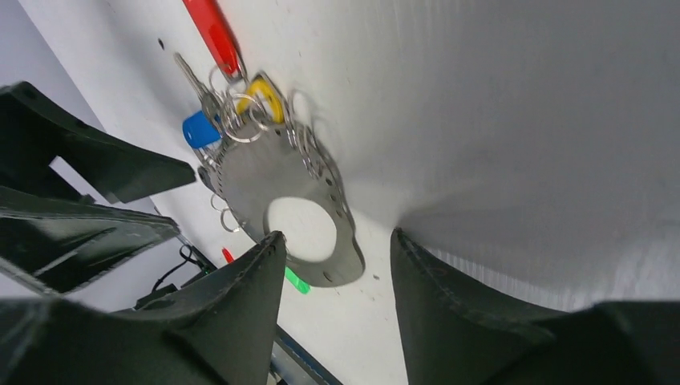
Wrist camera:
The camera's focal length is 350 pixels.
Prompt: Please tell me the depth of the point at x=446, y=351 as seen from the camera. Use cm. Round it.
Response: 7 centimeters

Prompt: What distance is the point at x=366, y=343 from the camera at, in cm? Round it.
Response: 26 centimeters

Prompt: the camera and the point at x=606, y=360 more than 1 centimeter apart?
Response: Yes

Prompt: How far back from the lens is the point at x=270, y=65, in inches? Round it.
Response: 6 inches

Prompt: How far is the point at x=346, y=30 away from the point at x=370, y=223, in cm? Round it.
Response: 9 centimeters

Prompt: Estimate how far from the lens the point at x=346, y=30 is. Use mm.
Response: 108 millimeters

